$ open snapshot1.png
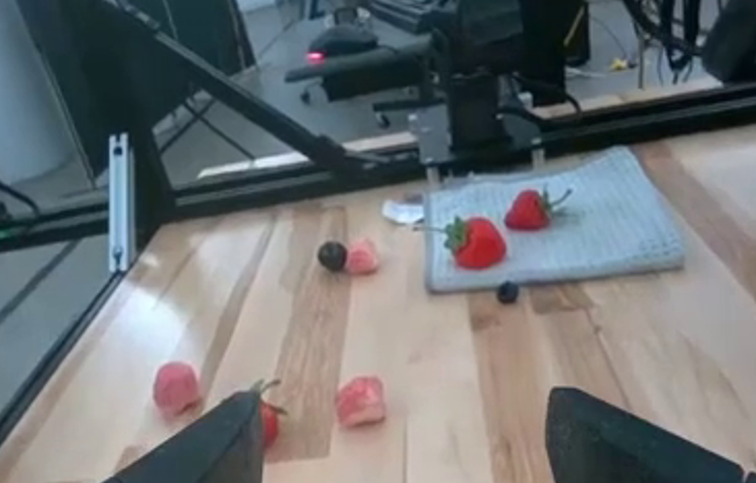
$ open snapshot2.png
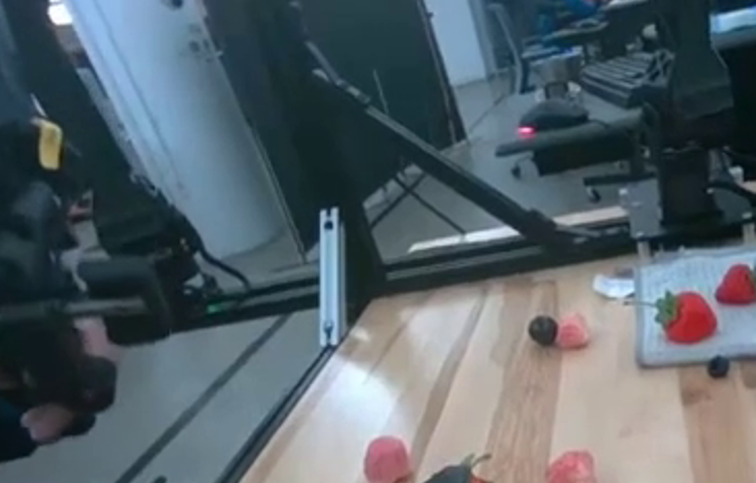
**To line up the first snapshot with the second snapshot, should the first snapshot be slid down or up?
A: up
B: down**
B

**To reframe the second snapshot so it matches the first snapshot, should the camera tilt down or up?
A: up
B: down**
B

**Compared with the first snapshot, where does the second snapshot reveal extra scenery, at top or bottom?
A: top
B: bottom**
A

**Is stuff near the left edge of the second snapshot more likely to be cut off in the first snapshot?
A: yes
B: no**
A

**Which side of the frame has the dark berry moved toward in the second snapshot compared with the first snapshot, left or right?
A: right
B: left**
A

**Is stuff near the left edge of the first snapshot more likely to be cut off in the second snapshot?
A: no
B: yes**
A

